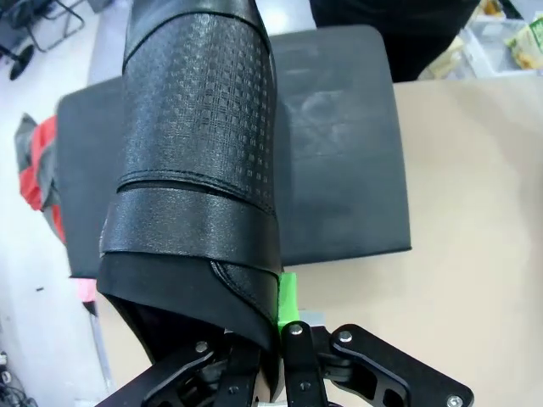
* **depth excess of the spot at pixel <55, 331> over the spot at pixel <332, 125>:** 112.6 cm
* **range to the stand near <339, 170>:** 31.0 cm
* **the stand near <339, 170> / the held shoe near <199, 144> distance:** 23.1 cm
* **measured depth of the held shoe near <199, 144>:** 10.0 cm
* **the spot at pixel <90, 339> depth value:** 138.5 cm
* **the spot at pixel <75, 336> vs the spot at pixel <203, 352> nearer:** The spot at pixel <203, 352>
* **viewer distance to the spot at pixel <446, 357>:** 33.5 cm
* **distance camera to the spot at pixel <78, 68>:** 165.4 cm
